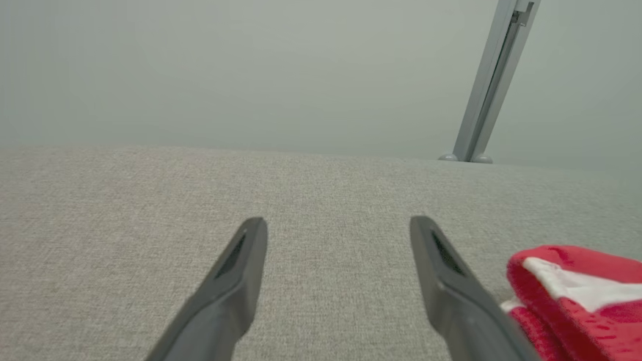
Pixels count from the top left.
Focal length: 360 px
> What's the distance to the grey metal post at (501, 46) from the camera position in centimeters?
57.5
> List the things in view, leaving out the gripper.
Red and white fabric item, metal post, speckled grey surface, pale wall
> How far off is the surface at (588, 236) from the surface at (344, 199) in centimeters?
18.4
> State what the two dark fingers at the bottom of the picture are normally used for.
They are normally used for gripping and picking up objects.
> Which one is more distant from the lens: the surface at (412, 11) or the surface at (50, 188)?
surface at (412, 11)
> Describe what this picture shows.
A dark two-fingered gripper is held over a speckled grey surface, with a red and white fabric item at the lower right and a metal post standing near a pale wall.
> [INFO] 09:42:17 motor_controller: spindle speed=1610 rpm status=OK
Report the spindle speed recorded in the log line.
The spindle speed recorded is 1610 rpm.
